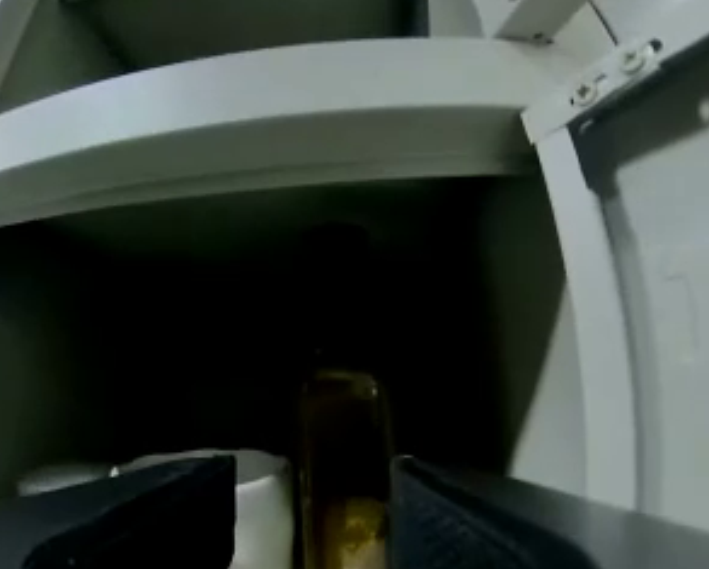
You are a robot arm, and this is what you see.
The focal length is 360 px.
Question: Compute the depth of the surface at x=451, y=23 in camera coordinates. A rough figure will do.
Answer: approx. 0.19 m

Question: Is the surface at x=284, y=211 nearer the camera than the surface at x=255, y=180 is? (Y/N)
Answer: N

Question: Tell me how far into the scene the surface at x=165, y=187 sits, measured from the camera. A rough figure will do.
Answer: approx. 0.11 m

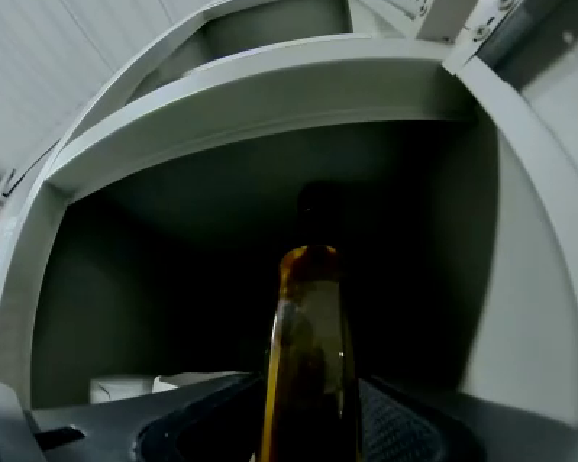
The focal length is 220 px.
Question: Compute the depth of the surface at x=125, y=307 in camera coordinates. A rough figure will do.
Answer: approx. 0.18 m

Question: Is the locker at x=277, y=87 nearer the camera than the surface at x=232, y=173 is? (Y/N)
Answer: Y

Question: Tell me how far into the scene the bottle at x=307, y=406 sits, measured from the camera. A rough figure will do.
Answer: approx. 0.07 m

